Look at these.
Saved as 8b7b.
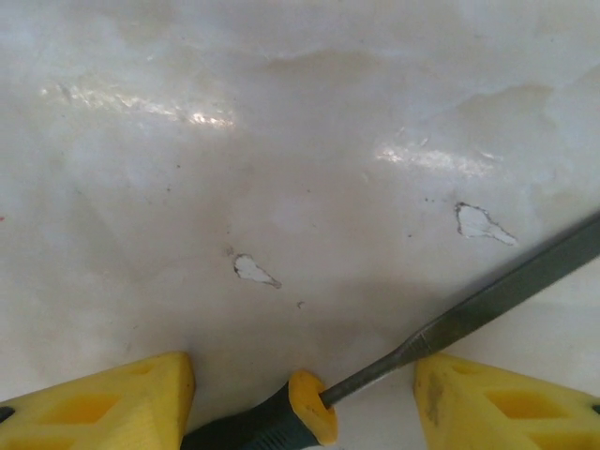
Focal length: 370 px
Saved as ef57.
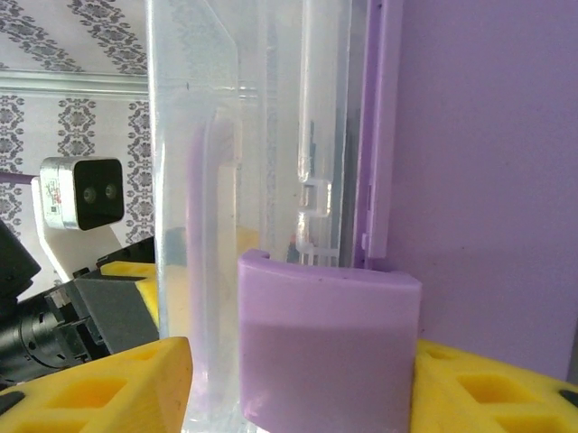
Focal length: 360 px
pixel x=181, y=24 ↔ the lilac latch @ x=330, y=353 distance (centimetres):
9.7
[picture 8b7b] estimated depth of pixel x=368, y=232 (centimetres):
8.2
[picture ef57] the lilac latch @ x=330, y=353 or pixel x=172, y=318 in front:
lilac latch @ x=330, y=353
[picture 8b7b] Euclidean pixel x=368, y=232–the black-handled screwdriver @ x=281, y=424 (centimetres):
5.5
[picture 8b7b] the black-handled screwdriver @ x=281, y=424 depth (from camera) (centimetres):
9.5
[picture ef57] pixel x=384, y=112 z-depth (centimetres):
8.6
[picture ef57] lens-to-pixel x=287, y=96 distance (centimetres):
9.5
